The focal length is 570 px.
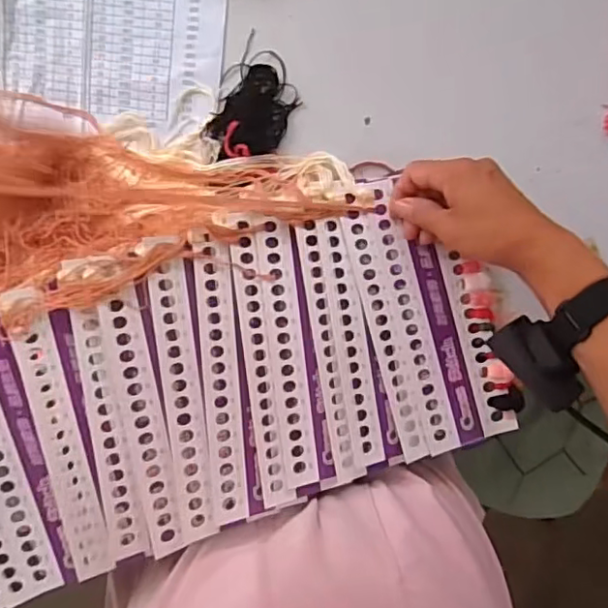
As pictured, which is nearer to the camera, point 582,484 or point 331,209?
point 331,209

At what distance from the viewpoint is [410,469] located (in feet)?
1.67

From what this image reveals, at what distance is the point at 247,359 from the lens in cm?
46.6

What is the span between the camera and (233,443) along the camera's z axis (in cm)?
46.2

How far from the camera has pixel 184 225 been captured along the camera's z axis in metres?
0.47

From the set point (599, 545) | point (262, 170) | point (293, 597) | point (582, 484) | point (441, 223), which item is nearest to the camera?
point (293, 597)

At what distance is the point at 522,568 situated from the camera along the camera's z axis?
4.646ft

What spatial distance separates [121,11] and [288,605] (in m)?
0.49

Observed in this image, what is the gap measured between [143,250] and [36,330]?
0.11 meters

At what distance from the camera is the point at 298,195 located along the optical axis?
0.48 metres

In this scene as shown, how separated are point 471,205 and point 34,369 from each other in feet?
1.21

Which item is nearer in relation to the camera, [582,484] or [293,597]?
[293,597]

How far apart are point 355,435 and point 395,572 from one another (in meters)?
0.12

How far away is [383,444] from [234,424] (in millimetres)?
128

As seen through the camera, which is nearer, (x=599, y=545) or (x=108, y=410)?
(x=108, y=410)

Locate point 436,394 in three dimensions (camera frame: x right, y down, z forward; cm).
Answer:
(11.5, 7.9, 49.7)

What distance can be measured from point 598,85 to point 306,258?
296 mm

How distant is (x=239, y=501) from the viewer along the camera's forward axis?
0.46m

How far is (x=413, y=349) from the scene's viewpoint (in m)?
0.49

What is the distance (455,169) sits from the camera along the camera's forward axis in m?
0.44

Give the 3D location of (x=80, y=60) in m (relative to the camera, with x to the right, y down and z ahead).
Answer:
(-0.199, -0.217, 0.508)

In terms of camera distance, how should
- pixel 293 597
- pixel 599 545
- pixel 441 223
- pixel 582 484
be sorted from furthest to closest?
pixel 599 545 > pixel 582 484 > pixel 441 223 > pixel 293 597

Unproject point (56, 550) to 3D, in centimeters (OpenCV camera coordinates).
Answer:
(-21.0, 20.9, 48.5)
